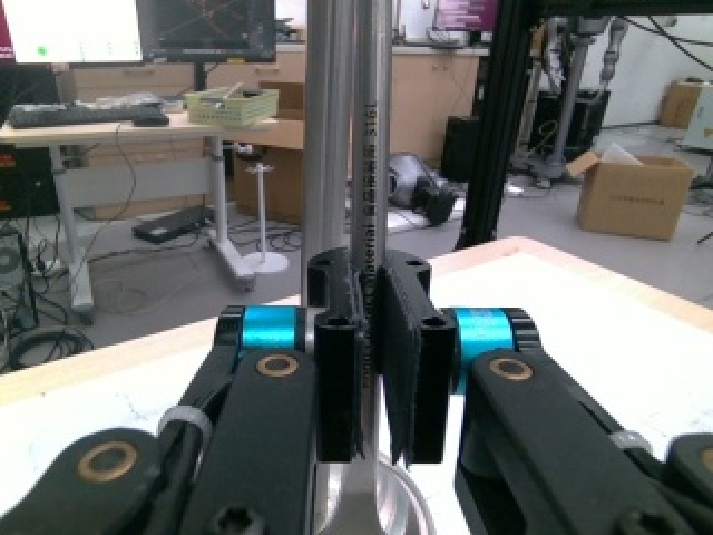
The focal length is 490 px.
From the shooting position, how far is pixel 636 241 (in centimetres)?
258.1

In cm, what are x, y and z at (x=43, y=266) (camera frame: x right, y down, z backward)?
(-125.2, -0.5, -183.2)

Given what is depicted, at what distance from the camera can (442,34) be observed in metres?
3.479

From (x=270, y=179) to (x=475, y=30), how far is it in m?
2.125

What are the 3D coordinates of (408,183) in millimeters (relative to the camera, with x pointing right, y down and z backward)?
(279, -455, -2667)

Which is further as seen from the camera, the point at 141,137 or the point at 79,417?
the point at 141,137

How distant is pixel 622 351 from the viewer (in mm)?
488

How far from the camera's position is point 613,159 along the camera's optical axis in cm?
259.2

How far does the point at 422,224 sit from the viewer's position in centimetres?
258.7

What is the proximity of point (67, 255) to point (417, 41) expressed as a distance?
8.825 feet

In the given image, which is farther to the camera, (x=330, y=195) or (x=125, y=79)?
(x=125, y=79)

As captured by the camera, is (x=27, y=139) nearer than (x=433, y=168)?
Yes

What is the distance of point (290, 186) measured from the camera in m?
2.398

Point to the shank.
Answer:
[370,168]

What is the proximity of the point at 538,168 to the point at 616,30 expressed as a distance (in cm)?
116.0

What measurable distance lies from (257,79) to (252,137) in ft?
1.635

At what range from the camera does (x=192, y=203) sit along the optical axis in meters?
2.490

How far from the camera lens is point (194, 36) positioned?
166.2cm
